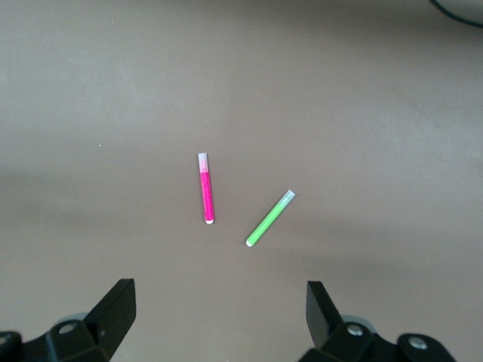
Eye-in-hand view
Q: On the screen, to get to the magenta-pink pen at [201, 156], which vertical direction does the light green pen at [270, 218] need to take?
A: Up.
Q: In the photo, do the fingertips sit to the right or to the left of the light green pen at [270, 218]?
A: Left.
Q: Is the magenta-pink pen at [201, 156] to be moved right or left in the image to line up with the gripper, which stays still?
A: Right.
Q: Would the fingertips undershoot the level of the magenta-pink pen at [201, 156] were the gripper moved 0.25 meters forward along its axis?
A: Yes.
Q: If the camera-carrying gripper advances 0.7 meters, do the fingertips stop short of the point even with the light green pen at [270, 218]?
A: No.
